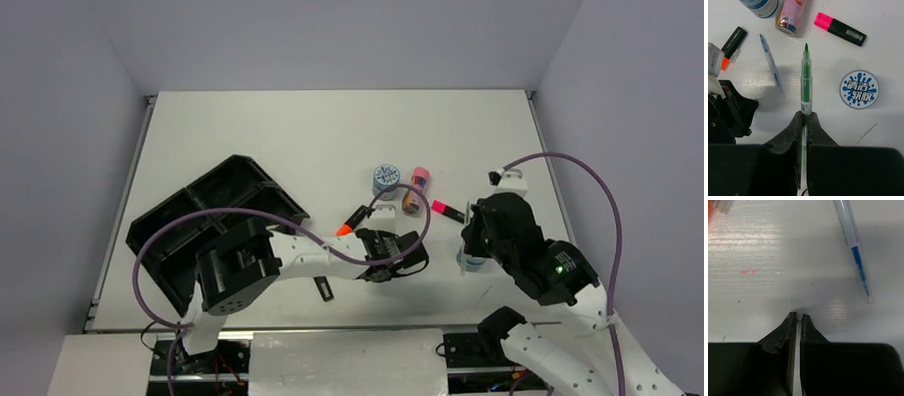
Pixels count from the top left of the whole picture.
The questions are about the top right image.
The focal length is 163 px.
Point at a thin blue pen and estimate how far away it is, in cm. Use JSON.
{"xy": [771, 65], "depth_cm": 34.4}
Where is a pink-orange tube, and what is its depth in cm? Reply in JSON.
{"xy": [791, 13], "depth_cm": 29.7}
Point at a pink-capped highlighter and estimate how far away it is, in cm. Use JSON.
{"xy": [841, 30], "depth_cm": 31.0}
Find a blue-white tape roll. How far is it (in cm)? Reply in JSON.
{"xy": [762, 6], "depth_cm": 31.0}
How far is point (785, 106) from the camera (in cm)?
34.9
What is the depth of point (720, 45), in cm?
37.2
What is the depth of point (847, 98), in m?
0.258
